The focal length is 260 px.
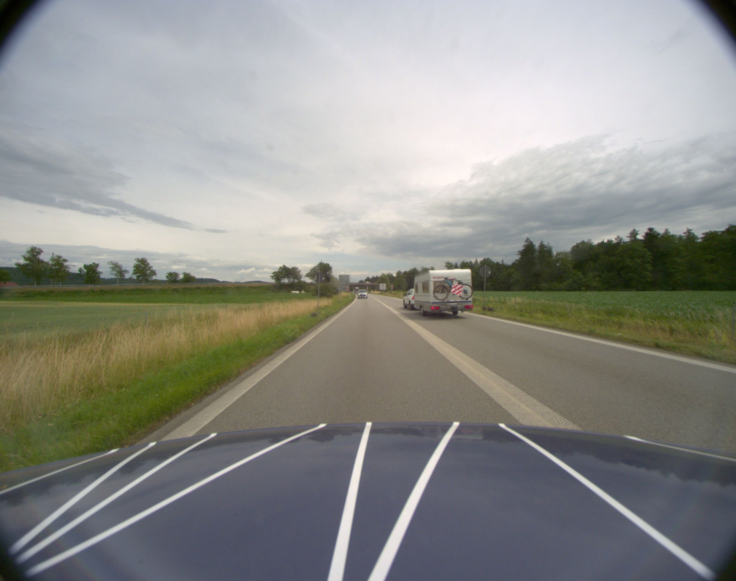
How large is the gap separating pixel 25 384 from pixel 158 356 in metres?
2.83

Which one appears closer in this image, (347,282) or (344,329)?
(344,329)

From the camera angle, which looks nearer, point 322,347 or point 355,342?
point 322,347

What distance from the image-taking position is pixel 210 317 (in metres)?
14.9

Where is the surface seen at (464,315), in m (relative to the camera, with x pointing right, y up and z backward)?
(3.94, -0.91, -10.77)

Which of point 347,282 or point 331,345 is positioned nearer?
point 331,345

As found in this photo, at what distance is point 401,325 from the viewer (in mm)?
12084

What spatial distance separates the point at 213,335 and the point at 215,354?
258 cm

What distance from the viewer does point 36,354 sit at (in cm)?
781

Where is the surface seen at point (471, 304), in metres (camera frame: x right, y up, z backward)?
(4.04, -0.45, -10.24)

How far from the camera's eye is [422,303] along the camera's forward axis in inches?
570

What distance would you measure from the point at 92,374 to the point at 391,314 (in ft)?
46.9

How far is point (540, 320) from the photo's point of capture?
14.7 meters

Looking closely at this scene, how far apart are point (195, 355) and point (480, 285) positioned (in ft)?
33.0

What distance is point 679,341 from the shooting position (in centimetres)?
865

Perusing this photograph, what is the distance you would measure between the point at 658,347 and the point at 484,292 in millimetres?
5060

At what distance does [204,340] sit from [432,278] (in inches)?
370

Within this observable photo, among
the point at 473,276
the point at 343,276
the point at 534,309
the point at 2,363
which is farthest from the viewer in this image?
the point at 343,276

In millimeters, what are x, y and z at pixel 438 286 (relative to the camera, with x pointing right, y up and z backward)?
(3051, 283, -11415)

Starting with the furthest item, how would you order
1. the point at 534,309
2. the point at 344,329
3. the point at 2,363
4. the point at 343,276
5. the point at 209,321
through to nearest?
1. the point at 343,276
2. the point at 534,309
3. the point at 209,321
4. the point at 344,329
5. the point at 2,363

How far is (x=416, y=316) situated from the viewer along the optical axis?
1597cm

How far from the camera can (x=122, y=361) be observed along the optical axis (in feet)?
18.9

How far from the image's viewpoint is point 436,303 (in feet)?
38.5
